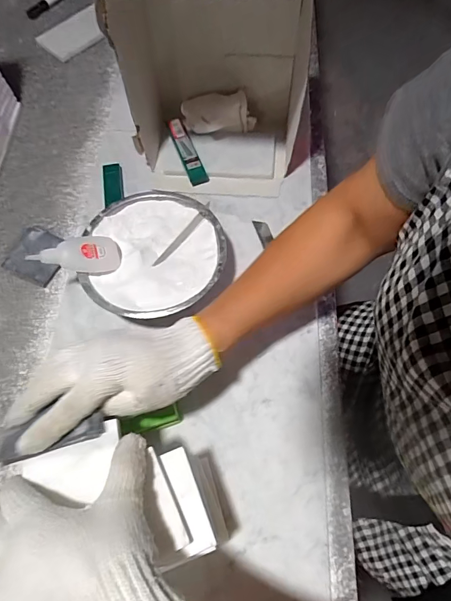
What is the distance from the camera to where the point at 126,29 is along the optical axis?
16.15 inches

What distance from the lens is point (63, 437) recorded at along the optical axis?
1.029 feet

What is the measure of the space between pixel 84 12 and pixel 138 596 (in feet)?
2.927

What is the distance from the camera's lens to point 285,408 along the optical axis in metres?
0.427

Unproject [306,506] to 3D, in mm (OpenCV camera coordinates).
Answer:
(77, 198, 387)

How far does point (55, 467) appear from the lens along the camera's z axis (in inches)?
12.14

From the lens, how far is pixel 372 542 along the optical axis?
1.653 feet

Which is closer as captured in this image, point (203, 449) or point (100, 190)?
point (203, 449)

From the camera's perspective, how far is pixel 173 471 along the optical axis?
0.323 m

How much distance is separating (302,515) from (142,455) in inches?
7.07

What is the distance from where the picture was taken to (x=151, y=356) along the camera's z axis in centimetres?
32.9

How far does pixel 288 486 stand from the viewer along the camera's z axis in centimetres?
39.5

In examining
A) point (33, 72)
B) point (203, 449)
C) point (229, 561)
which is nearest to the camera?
point (229, 561)

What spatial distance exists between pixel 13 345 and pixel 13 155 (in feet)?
1.015

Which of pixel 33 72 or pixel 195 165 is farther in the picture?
pixel 33 72

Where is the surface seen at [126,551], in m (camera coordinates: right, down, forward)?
(-0.060, 0.152, 0.244)

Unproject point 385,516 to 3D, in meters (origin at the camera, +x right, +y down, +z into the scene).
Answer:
(0.167, 0.227, 0.424)

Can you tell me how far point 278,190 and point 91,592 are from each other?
1.578 feet

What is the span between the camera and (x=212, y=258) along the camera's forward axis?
1.528 feet

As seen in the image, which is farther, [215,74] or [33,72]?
[33,72]

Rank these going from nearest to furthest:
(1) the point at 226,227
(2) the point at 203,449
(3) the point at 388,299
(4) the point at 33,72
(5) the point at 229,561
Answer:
(3) the point at 388,299 → (5) the point at 229,561 → (2) the point at 203,449 → (1) the point at 226,227 → (4) the point at 33,72

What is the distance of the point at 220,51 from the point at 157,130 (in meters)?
0.126

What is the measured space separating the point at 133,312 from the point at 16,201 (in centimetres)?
28.9
